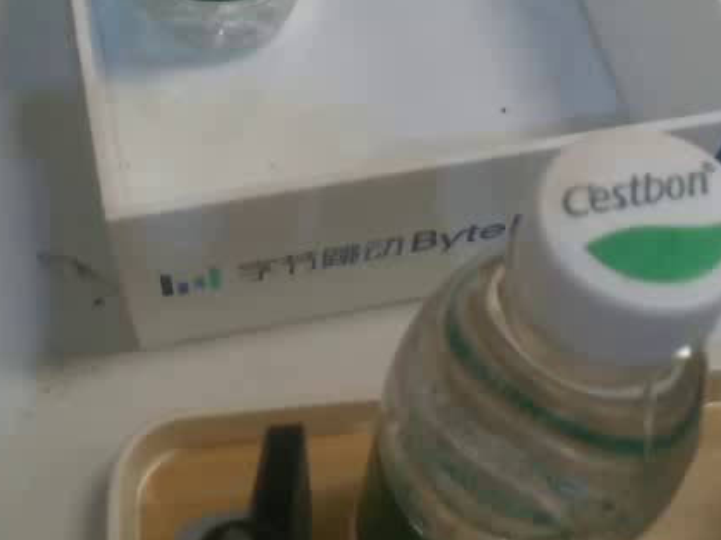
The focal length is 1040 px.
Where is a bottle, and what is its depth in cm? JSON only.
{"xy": [537, 437], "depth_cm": 16.3}
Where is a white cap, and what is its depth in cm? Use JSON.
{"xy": [633, 251], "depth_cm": 13.8}
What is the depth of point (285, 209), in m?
0.282
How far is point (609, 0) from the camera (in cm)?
39.0
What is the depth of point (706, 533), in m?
0.315
